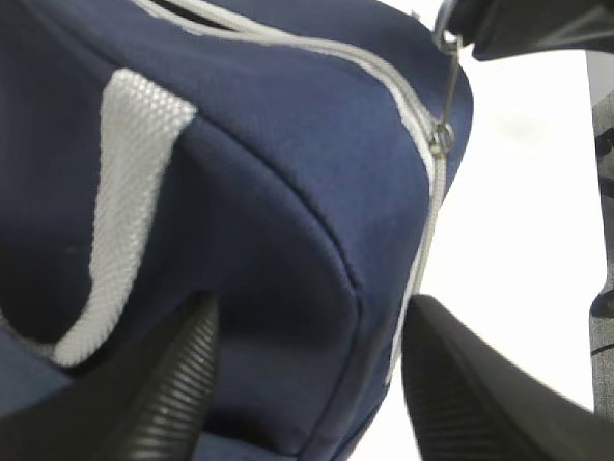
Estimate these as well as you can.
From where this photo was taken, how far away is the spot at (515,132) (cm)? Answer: 51.6
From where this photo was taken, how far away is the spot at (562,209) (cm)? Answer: 48.4
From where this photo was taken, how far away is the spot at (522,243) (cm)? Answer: 44.6
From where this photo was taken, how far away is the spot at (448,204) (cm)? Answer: 44.0
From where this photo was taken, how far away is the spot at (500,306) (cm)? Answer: 40.7
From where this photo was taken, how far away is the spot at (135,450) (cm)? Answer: 6.6
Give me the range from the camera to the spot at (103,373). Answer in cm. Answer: 8.0
